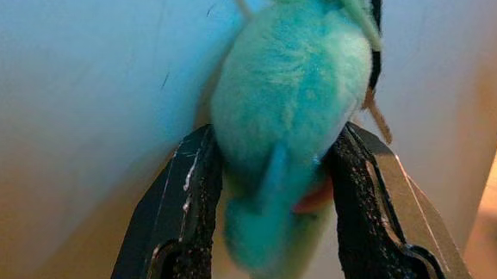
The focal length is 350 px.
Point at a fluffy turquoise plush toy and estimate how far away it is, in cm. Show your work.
Position in the image: (292, 84)
Edge pixels: (218, 82), (365, 92)
Span in pixels = sqrt((365 - 218)**2 + (92 - 82)**2) = 147 px
Physical span ~ 3.7 cm
Distance = focal length * physical span / span in pixels = 350 * 3.7 / 147 = 8.8 cm
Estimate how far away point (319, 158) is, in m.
0.09
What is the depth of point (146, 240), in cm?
6.7
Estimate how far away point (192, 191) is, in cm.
7.5
